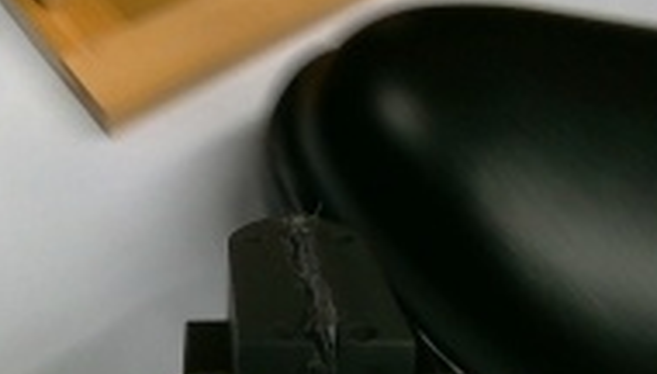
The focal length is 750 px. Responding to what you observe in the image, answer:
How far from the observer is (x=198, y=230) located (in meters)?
0.170

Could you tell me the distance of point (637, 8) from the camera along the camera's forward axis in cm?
23.1

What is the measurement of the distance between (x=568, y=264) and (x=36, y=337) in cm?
11.0

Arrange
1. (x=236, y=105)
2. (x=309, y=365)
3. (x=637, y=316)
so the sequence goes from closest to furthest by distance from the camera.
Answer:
(x=309, y=365), (x=637, y=316), (x=236, y=105)

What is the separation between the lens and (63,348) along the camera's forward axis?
150 millimetres

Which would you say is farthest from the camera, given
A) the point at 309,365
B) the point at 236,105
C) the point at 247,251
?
the point at 236,105

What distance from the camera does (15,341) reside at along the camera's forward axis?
14.9 centimetres

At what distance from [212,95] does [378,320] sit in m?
0.118

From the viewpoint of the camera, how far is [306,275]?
0.093 metres

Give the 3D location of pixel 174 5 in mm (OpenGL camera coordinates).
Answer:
(-40, 47, -194)

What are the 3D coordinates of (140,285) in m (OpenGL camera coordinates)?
(-0.041, -0.022, -0.160)

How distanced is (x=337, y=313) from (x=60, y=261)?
0.096 m

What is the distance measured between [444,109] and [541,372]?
61 mm

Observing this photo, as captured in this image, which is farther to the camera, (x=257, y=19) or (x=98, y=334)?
(x=257, y=19)

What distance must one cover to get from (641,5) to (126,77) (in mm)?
149

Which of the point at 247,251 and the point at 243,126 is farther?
the point at 243,126

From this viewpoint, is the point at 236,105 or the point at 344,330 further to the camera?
the point at 236,105

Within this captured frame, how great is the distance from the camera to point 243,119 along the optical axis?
0.615 ft

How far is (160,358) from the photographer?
0.501ft

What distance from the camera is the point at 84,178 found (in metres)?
0.171

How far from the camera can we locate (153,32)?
18.5cm

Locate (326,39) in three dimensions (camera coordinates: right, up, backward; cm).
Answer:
(-0.1, 3.9, -20.5)

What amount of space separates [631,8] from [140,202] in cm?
15.2
